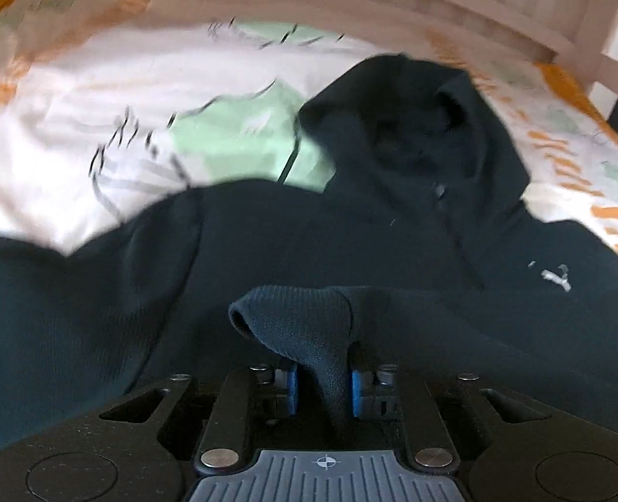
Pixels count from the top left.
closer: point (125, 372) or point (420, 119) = point (125, 372)
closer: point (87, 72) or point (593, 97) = point (87, 72)
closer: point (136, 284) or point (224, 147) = point (136, 284)
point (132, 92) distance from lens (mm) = 347
